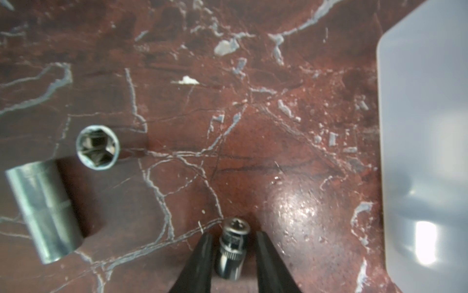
The photo places the worktop at a depth of 9 centimetres.
Measured in 3D, the distance from the small socket at [231, 247] to the worktop at [253, 114] is 7 centimetres.
